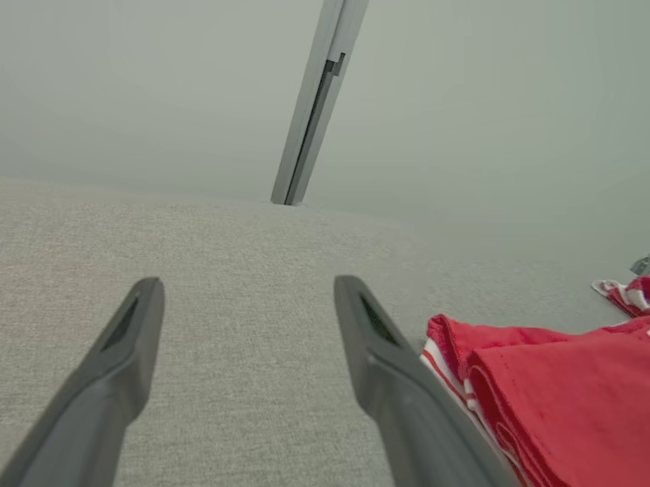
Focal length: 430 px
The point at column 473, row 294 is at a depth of 37.8 cm.
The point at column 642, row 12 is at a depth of 76.3 cm.
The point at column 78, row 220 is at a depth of 30.8 cm.
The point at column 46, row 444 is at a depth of 6.0 cm.
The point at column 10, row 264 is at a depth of 24.1 cm.
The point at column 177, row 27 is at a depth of 53.0 cm.
